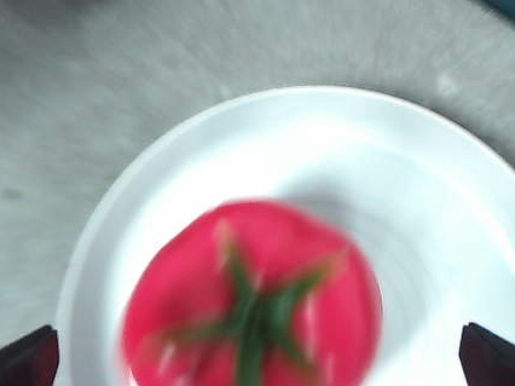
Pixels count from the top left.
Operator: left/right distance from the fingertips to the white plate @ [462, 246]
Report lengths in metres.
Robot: right 0.073
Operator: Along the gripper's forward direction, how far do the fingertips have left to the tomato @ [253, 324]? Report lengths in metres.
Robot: 0.025
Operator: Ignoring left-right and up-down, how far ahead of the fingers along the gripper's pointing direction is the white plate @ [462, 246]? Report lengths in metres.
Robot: 0.076
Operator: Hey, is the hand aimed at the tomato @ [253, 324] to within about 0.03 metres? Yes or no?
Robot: yes
